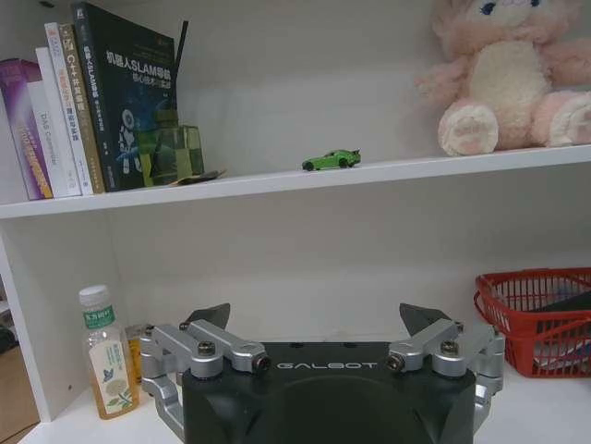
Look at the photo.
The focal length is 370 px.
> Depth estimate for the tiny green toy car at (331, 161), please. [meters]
0.492 m
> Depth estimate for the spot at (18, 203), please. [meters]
0.507 m
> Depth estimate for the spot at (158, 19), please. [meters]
0.659 m
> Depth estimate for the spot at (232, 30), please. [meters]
0.650 m
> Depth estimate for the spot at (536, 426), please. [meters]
0.459 m
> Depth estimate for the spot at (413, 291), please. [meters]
0.709 m
